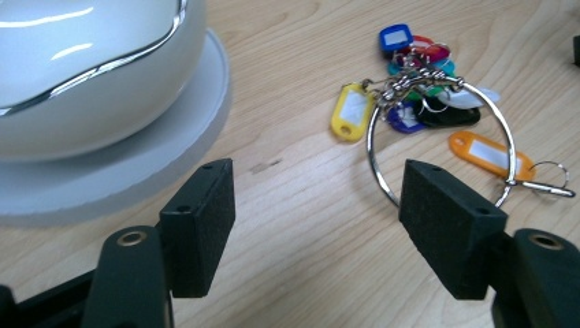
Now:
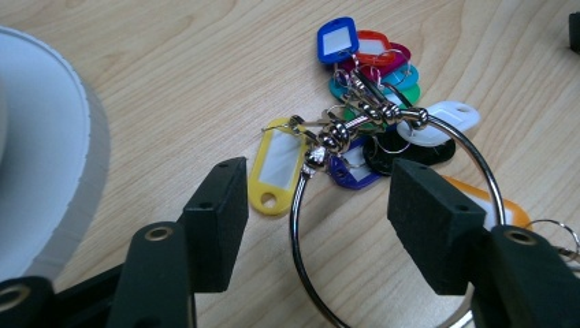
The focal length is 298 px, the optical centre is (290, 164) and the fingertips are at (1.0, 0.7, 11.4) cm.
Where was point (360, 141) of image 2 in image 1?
[410, 104]
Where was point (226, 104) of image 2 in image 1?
[313, 71]
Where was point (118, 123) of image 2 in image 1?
[236, 74]
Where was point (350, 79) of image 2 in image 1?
[407, 60]
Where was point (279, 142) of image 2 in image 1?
[352, 98]
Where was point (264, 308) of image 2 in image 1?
[342, 194]
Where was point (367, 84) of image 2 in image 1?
[421, 60]
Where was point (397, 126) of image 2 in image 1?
[438, 95]
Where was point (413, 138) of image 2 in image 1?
[451, 102]
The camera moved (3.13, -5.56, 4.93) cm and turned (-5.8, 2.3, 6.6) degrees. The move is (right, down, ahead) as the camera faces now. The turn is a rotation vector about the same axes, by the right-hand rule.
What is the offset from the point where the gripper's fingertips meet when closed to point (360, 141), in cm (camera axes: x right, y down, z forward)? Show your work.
In image 1: (410, 104)
Lens distortion: small
Without the rotation = (410, 104) rotated by (5.8, -2.3, -6.6) degrees = (390, 60)
Shift in y = 60 - 141 = -81 px
Pixels from centre = 60 - 164 = -104 px
Depth = (focal length * move down - pixels from centre * move ahead) / shift = (298 * (-5.56) - (-104) * 4.93) / (-81) = (-1656.88 - (-512.72)) / (-81) = -1144.16 / (-81) = 14.1 cm
Right of the camera = (x - centre x) * depth / focal length = (360 - 290) * 14.1 / 298 = 3.3 cm
Down from the camera = (y - centre y) * depth / focal length = (141 - 164) * 14.1 / 298 = -1.1 cm
From the fingertips = (right, down, depth) - fingertips = (3.3, -1.1, 14.1) - (1.0, 0.7, 11.4) = (2.3, -1.8, 2.7) cm
If I closed now, would that point be between the fingertips? no
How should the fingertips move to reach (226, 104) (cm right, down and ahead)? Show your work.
In image 1: (313, 71)
Lens distortion: small
Without the rotation = (313, 71) rotated by (5.8, -2.3, -6.6) degrees = (289, 35)
Shift in y = 35 - 104 = -69 px
Pixels from centre = 35 - 164 = -129 px
Depth = (focal length * move down - pixels from centre * move ahead) / shift = (298 * (-5.56) - (-129) * 4.93) / (-69) = (-1656.88 - (-635.97)) / (-69) = -1020.91 / (-69) = 14.8 cm
Right of the camera = (x - centre x) * depth / focal length = (226 - 290) * 14.8 / 298 = -3.2 cm
Down from the camera = (y - centre y) * depth / focal length = (104 - 164) * 14.8 / 298 = -3.0 cm
From the fingertips = (right, down, depth) - fingertips = (-3.2, -3.0, 14.8) - (1.0, 0.7, 11.4) = (-4.2, -3.7, 3.4) cm
If I closed now, would that point be between the fingertips? no
